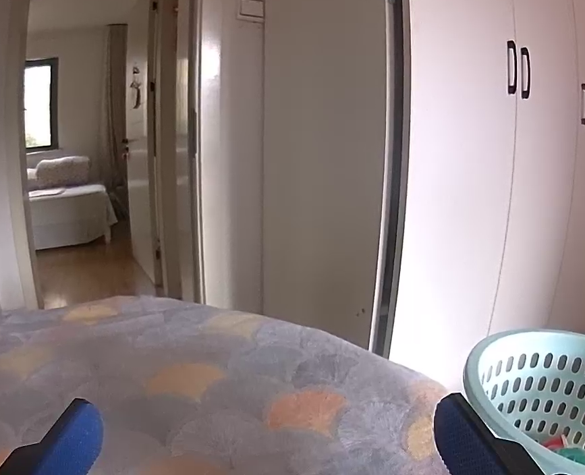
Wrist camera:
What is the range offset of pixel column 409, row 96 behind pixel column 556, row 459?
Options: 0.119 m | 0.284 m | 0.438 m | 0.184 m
0.438 m
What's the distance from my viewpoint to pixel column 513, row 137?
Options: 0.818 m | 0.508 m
0.818 m
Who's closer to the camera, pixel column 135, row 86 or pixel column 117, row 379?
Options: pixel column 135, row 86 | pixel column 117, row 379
pixel column 117, row 379
